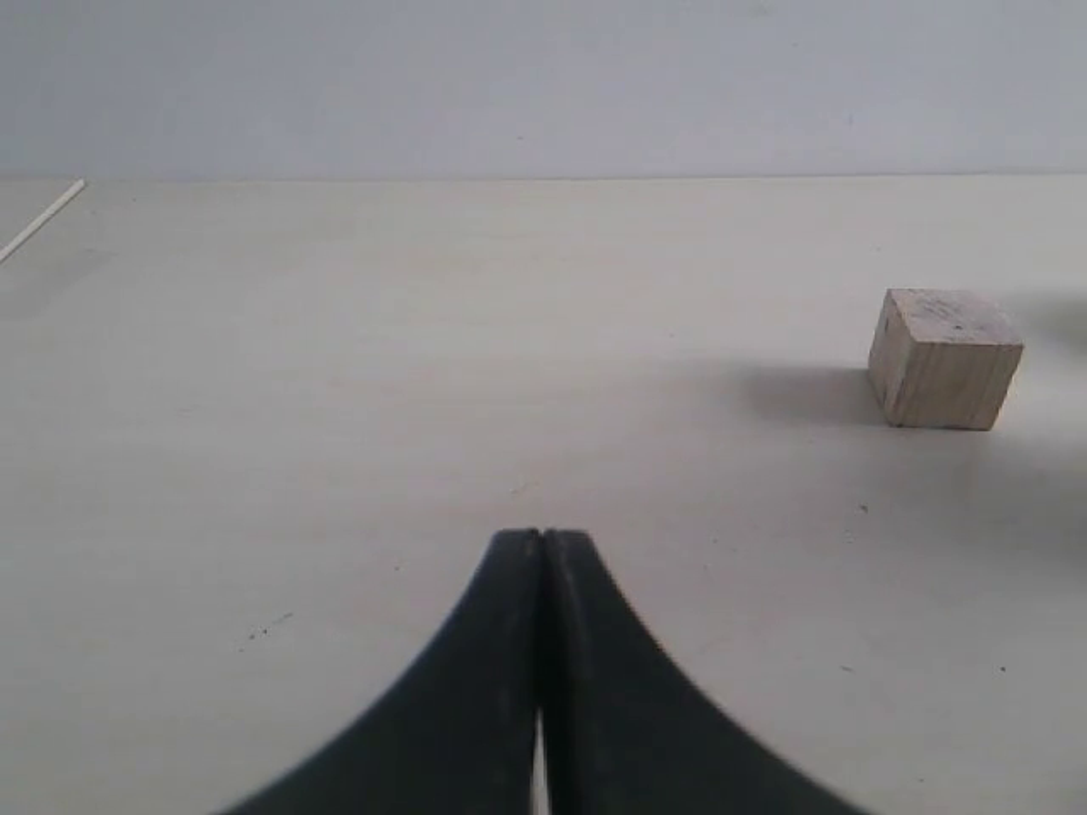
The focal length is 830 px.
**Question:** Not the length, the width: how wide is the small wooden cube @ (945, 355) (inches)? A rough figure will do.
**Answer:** Roughly 3 in

